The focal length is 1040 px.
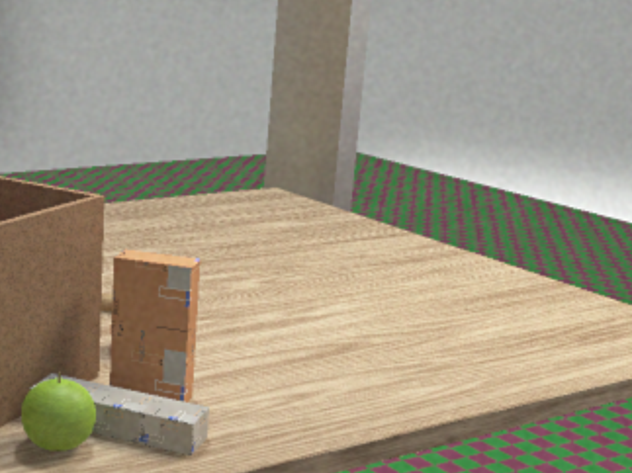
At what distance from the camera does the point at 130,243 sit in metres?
1.79

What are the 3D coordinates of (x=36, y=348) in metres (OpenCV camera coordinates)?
(-0.297, 0.121, 1.081)

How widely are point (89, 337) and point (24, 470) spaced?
234 millimetres

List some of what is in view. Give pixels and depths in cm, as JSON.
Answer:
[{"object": "box", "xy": [145, 417], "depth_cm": 103.8}]

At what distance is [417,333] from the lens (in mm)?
1468

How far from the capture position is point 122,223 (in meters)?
1.91

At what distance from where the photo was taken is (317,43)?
2501 millimetres

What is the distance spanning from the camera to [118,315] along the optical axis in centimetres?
113.0

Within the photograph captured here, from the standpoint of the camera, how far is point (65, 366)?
113.7cm

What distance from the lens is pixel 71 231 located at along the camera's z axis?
3.622 feet

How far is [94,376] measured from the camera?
3.925 feet

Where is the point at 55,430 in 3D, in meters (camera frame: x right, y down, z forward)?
(-0.249, 0.189, 0.977)
